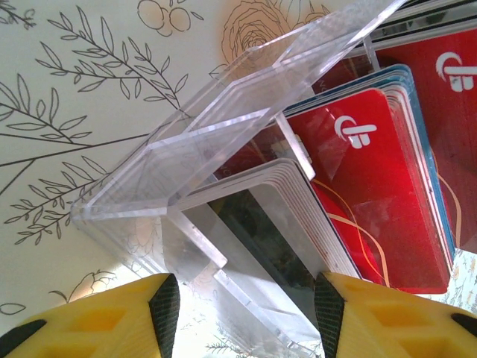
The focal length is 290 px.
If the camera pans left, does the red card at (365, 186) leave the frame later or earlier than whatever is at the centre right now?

Earlier.

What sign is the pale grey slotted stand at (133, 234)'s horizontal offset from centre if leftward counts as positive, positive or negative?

Positive.

